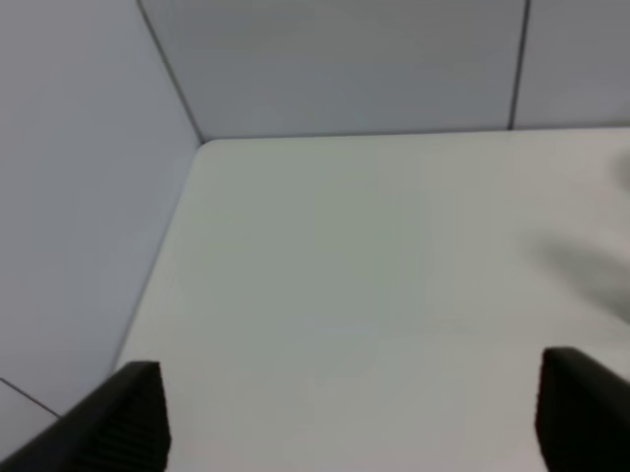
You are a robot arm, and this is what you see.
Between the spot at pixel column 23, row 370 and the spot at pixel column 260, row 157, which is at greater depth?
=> spot at pixel column 260, row 157
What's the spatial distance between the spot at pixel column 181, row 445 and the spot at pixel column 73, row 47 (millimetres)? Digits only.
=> 370
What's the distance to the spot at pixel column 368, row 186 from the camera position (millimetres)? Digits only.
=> 699
